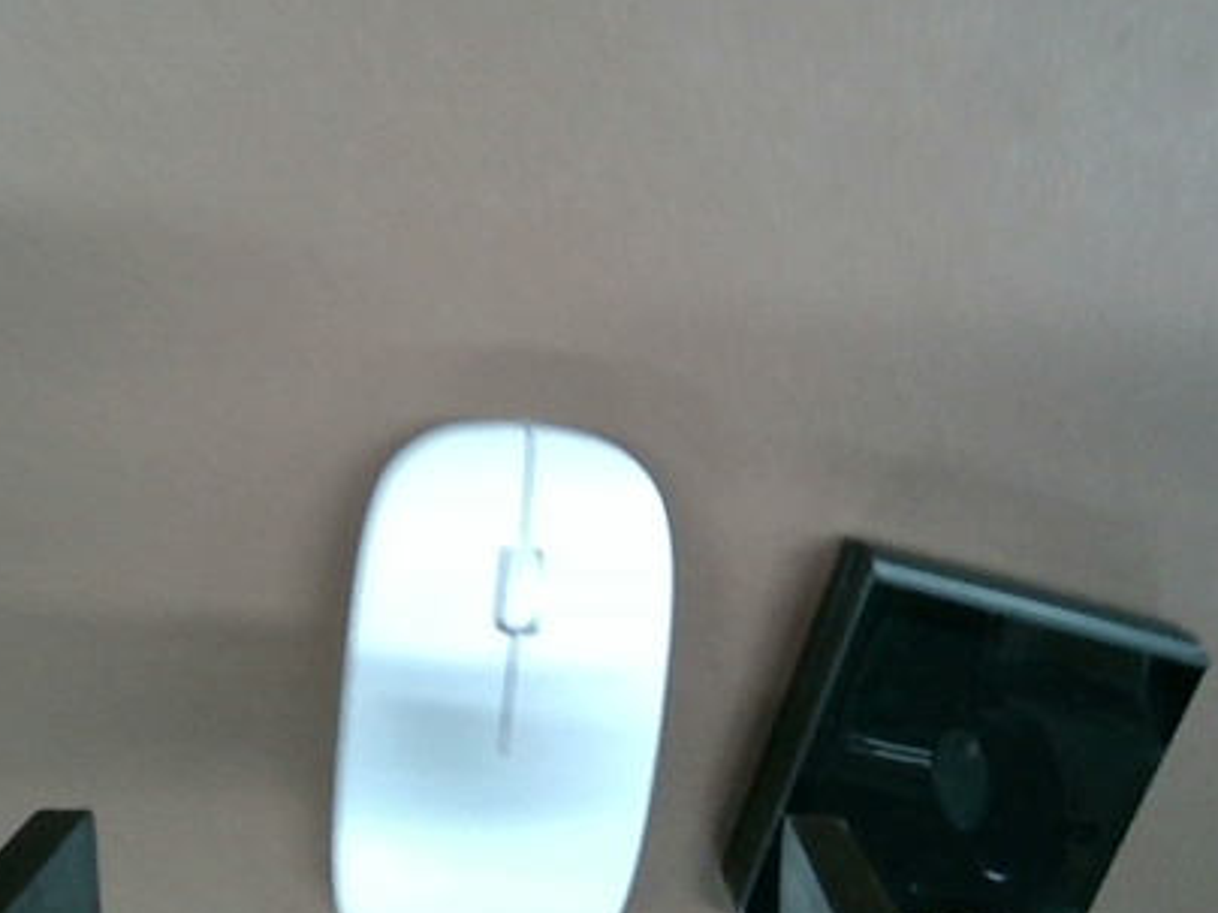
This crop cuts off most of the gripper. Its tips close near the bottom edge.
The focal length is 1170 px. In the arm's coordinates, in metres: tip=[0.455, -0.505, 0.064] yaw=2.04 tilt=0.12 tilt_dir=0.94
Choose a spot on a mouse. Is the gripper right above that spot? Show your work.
Mouse: at (511, 628)
Where the gripper would land: (443, 773)
Error right in the image ≈ 0.012 m
Error up in the image ≈ 0.026 m
Image right, in the arm's axes = (cos(yaw), sin(yaw)) = (cos(2.04), sin(2.04)) = (-0.452, 0.892)
Image up, in the arm's axes = (-sin(yaw), cos(yaw)) = (-0.892, -0.452)
Move = error right · image right + error up · image up = 0.012 · (-0.452, 0.892) + 0.026 · (-0.892, -0.452) = (-0.029, -0.001) m
Goal = tip + move = (0.455, -0.505) + (-0.029, -0.001) = (0.426, -0.506) m
Distance to move = √((-0.029)² + (-0.001)²) = 0.029 m
Lined up (within 0.02 m)? 0.029 ≥ 0.02, so no
